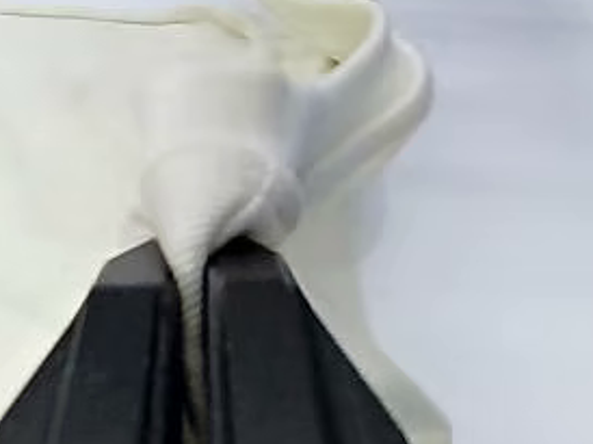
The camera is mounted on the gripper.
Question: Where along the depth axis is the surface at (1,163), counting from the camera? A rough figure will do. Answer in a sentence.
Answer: That's 306 mm.

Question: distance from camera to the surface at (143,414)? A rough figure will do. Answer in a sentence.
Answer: I'd say 61 mm.

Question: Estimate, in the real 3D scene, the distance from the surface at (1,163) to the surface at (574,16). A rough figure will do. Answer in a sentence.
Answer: I get 328 mm.

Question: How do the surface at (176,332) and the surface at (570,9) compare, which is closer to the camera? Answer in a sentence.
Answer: That's the surface at (176,332).

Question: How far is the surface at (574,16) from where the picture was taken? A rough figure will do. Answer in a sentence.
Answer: It's about 397 mm away.

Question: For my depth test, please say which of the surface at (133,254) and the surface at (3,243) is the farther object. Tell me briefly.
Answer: Farther: the surface at (3,243)

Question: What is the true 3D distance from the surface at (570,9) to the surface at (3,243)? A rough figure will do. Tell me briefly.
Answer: Close to 340 mm.

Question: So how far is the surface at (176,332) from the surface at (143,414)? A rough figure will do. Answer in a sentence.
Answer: I get 12 mm.

